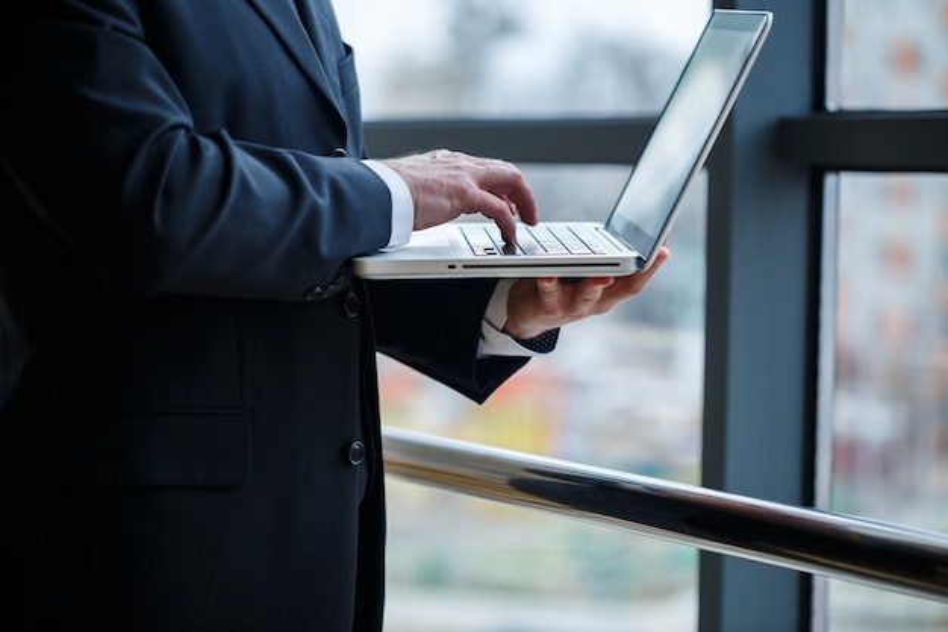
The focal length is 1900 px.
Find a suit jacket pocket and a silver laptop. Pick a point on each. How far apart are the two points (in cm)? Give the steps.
Suit jacket pocket: at (170, 447), depth ≈ 143.1 cm
Silver laptop: at (635, 200), depth ≈ 165.3 cm
Difference across the image ≈ 42.0 cm
Depth difference = 165.3 − 143.1 = 22.2 cm
Total distance = √(difference across the image² + depth difference²) = √(42.0² + 22.2²) = 47.5 cm
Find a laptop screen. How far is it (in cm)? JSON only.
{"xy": [688, 128], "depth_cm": 157.3}
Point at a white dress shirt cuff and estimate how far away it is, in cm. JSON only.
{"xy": [397, 202], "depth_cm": 144.1}
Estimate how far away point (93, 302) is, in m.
1.453
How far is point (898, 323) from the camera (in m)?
2.071
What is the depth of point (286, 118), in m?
1.473
